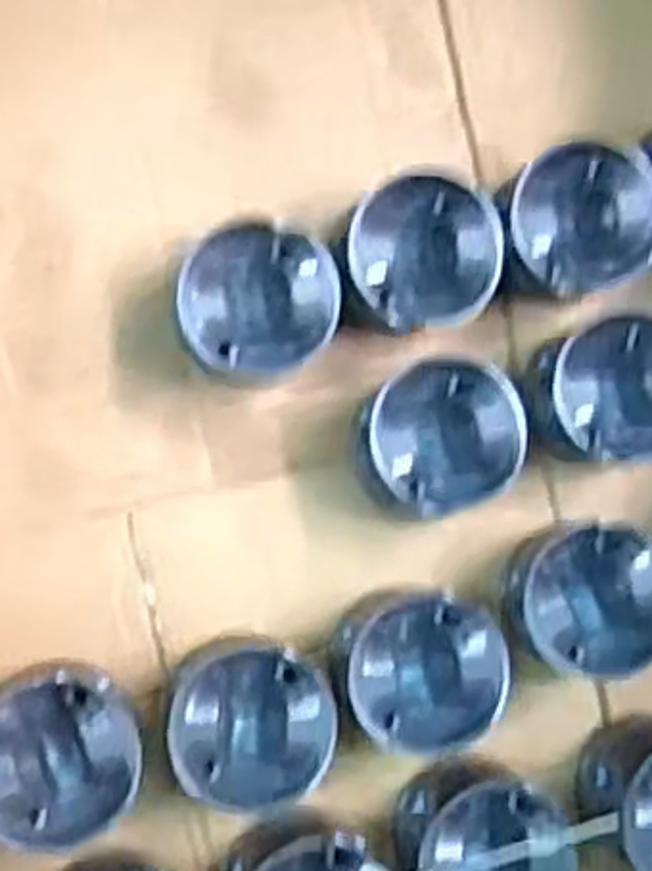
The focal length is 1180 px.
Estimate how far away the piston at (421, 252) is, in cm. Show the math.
Endpoints: (340, 252), (503, 252)
Physical span: about 9.6 cm
Apparent span = 503 - 340 = 163 px
Depth = focal length * physical span / apparent span = 1180 * 9.6 / 163 = 69.5 cm
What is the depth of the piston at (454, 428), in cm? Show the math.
Endpoints: (359, 438), (528, 438)
Physical span: about 9.9 cm
Apparent span = 528 - 359 = 169 px
Depth = focal length * physical span / apparent span = 1180 * 9.9 / 169 = 69.1 cm
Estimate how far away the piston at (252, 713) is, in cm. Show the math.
Endpoints: (251, 635), (251, 813)
Physical span: about 9.9 cm
Apparent span = 813 - 635 = 178 px
Depth = focal length * physical span / apparent span = 1180 * 9.9 / 178 = 65.6 cm
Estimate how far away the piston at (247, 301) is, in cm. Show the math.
Endpoints: (173, 301), (342, 301)
Physical span: about 9.6 cm
Apparent span = 342 - 173 = 169 px
Depth = focal length * physical span / apparent span = 1180 * 9.6 / 169 = 67.0 cm
